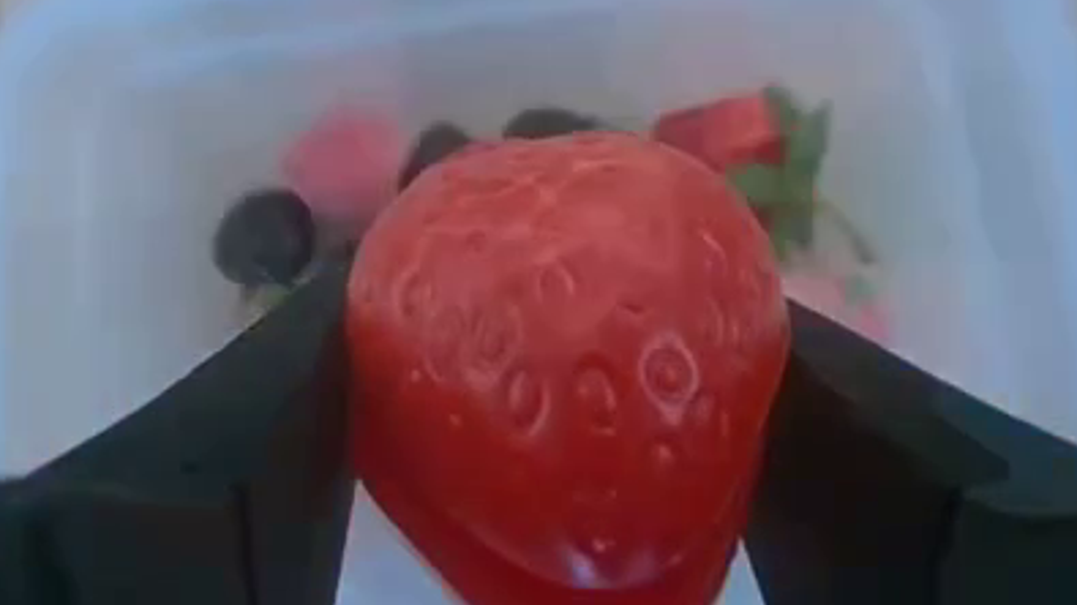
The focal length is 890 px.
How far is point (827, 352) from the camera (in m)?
0.08
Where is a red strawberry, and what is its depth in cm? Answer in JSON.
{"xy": [563, 388], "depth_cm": 7.6}
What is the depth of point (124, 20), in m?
0.16
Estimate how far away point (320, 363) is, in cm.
8.2
